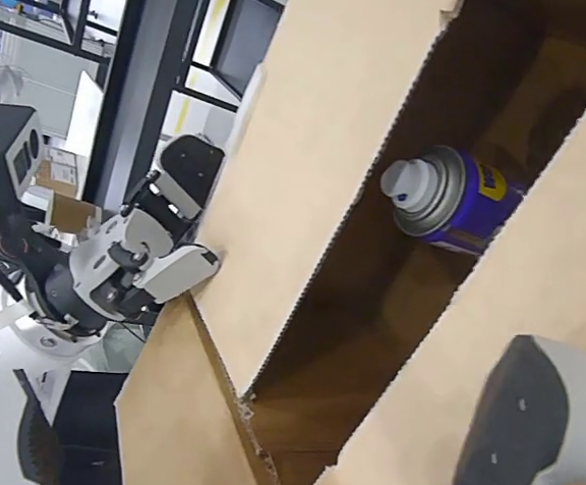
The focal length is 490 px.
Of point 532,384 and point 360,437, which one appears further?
point 360,437

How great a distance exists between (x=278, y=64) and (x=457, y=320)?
175mm

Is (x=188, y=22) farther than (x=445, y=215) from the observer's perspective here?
Yes

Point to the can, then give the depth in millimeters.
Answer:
[449, 199], 222 millimeters

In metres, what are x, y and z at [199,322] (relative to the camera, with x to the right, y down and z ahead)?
(-0.056, 0.050, 0.287)

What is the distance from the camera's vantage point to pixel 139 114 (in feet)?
2.302

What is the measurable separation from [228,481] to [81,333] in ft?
0.652

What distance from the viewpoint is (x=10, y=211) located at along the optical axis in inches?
12.16

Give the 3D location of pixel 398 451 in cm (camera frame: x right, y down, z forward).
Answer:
(3.3, 6.7, 14.6)

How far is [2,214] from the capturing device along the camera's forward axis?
1.018 ft

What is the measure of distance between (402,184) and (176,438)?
0.177 m

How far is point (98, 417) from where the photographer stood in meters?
0.761

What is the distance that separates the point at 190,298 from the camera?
0.307 meters

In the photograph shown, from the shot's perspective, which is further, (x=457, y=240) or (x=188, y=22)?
(x=188, y=22)

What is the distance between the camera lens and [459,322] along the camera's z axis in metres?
0.140

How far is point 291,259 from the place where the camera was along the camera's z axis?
21.6 centimetres

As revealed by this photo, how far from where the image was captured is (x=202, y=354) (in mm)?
265

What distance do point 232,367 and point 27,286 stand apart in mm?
184
